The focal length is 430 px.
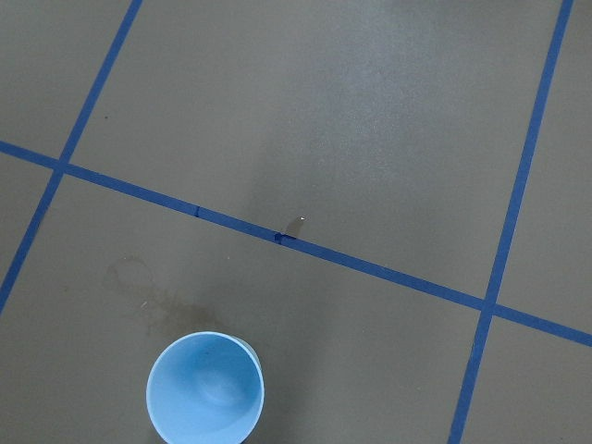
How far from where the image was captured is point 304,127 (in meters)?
0.394

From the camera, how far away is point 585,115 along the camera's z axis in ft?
1.289

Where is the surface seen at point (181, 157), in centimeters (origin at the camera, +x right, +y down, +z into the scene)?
(-10.5, -5.7, 39.1)

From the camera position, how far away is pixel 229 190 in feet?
1.263

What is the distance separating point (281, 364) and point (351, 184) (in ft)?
0.551

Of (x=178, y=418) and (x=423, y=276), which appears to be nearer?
(x=178, y=418)

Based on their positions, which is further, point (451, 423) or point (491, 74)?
point (491, 74)

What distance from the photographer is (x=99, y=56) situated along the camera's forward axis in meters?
0.409

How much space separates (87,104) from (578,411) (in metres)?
0.508

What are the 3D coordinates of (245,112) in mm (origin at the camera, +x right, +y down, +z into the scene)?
(-47, -101, 397)

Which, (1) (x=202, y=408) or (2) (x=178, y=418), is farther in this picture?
(1) (x=202, y=408)

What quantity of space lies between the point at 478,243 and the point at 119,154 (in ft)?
1.091

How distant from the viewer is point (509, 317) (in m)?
0.363

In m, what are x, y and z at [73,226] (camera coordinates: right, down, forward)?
(-0.199, 0.005, 0.381)

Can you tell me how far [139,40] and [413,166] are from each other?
28.7cm

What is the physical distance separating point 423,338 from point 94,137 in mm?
345

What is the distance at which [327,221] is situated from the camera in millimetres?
379

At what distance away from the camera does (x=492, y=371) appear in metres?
0.356

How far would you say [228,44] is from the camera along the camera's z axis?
0.409 metres

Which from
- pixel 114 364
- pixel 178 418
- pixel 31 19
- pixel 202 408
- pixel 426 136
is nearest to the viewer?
pixel 178 418

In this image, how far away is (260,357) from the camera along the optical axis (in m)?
0.361

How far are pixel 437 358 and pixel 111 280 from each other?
0.942ft

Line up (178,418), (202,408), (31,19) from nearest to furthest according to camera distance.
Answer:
1. (178,418)
2. (202,408)
3. (31,19)
